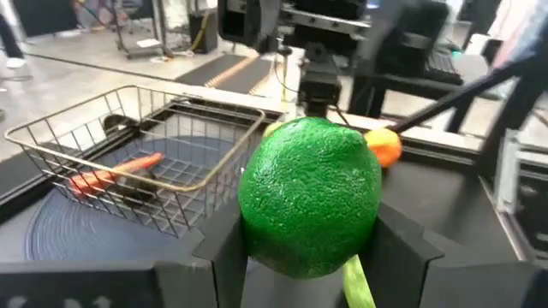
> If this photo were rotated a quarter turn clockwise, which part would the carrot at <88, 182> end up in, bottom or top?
Top
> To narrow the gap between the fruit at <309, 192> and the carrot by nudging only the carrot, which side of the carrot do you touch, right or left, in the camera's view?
Left
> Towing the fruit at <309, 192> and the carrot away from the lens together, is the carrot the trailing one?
No
